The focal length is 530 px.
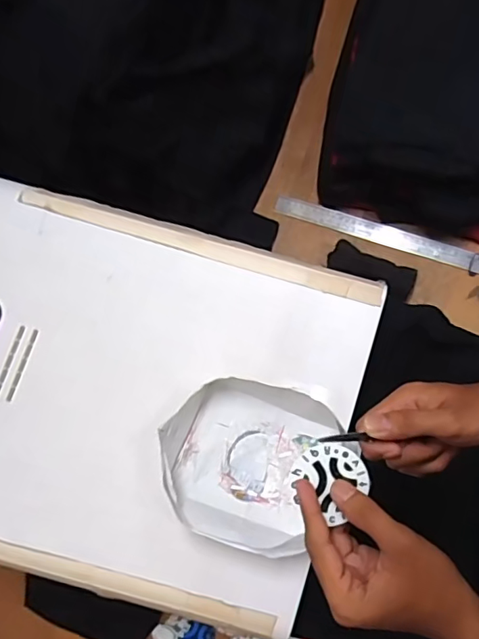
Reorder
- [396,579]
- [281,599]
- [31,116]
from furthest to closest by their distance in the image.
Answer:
1. [31,116]
2. [281,599]
3. [396,579]

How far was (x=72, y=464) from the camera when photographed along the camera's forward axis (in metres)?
0.61

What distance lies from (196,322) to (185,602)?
0.975ft

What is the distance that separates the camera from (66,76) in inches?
25.88

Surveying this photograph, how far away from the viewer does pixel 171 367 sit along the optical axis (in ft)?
2.01

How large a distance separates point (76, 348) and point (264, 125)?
0.39 meters

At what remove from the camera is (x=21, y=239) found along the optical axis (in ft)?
2.23

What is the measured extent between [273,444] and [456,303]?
0.36 meters

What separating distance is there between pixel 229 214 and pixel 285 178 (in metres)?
0.12

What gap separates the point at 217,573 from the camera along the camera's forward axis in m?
0.54

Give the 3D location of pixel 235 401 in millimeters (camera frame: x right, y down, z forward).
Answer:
(1, 92, 575)

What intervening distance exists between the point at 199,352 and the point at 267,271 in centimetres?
11.9

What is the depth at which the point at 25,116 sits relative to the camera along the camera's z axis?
70.3 centimetres

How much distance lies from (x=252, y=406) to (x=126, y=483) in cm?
15.7

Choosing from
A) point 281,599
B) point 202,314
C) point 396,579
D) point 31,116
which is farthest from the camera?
point 31,116

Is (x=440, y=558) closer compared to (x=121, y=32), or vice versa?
(x=440, y=558)

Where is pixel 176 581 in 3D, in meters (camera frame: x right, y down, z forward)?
(-0.061, 0.273, 0.545)

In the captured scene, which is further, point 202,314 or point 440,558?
point 202,314

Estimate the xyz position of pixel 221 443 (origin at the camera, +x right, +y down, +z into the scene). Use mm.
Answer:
(-14, 136, 570)

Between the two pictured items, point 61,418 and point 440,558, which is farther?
point 61,418

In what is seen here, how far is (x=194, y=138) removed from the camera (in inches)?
28.58

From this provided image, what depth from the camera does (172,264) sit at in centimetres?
64.0

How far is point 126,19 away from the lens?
2.044ft
